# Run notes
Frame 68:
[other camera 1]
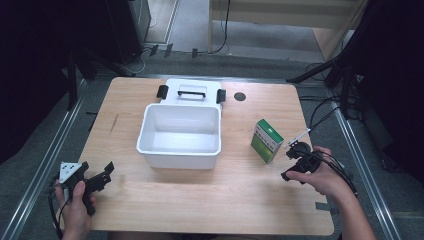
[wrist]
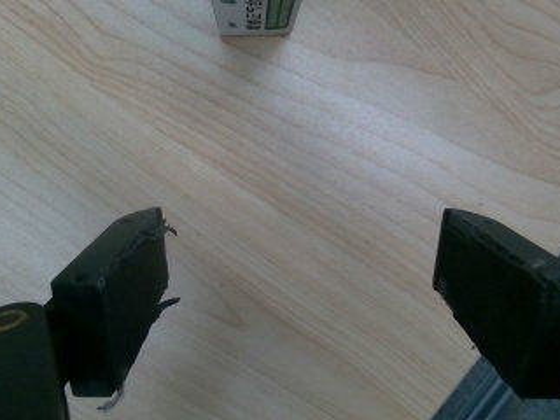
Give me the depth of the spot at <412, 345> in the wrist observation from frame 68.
Around 170 millimetres
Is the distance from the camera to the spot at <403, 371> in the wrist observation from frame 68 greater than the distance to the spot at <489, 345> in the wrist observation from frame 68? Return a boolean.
True
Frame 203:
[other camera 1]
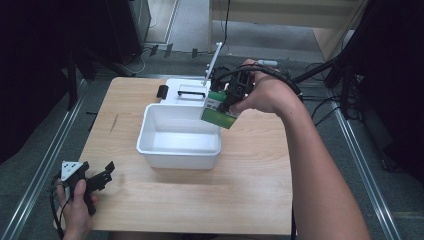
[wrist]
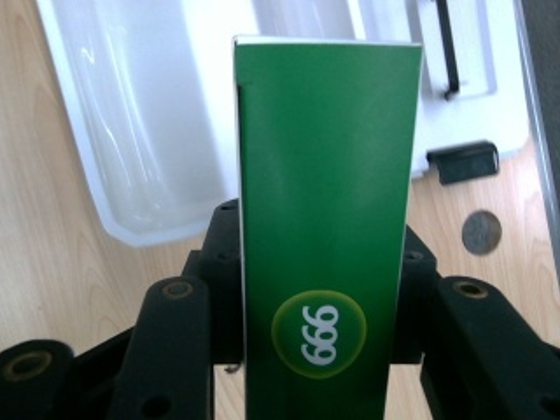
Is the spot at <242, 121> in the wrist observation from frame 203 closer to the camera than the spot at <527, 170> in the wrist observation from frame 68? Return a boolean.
True
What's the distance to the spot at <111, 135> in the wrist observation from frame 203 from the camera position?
Around 320 millimetres
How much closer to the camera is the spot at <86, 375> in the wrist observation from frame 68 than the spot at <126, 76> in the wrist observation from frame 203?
253 millimetres
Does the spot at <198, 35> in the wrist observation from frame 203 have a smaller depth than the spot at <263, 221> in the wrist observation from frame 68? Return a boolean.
False
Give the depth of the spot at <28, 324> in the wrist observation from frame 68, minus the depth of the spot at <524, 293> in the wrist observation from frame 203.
-364 millimetres
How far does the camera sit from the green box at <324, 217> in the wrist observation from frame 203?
Around 69 millimetres
